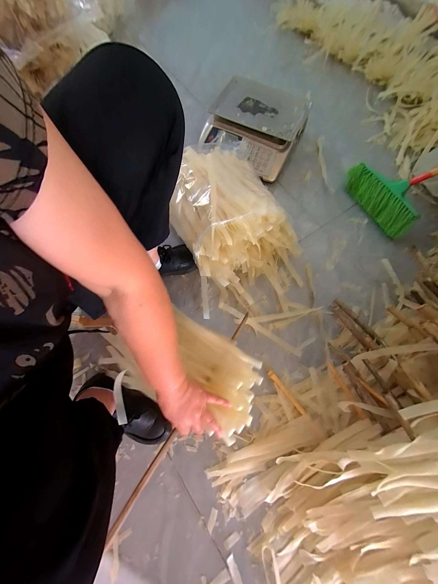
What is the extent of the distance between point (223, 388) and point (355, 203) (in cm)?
80.5

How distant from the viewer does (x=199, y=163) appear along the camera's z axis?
1.829ft

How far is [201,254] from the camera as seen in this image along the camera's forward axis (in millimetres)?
557

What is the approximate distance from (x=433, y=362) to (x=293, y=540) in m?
0.529

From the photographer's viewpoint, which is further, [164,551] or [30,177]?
[164,551]

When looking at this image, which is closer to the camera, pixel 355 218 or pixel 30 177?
pixel 30 177

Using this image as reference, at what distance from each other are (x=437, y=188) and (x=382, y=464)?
865 millimetres

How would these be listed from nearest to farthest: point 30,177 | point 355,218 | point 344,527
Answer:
point 30,177 < point 344,527 < point 355,218

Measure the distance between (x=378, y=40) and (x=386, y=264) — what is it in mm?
1239

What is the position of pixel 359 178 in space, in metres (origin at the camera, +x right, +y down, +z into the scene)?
(0.503, -0.409, 0.734)

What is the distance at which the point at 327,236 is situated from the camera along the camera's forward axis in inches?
29.04

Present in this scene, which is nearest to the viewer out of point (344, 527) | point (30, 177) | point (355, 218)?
point (30, 177)

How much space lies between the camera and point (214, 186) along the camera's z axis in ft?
1.768

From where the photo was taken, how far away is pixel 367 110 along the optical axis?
90.0 centimetres

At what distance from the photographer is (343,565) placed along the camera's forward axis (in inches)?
16.85

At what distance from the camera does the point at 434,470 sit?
14.04 inches

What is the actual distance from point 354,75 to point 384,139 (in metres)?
0.439

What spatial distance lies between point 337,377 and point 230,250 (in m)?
0.413

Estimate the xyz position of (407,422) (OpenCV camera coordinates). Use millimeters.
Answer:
(370, 255, 400)

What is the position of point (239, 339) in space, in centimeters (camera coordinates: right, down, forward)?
(6.3, 14.5, 62.0)

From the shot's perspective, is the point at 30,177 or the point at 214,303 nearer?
the point at 30,177

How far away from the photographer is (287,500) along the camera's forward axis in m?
0.475

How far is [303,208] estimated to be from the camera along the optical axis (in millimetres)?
778
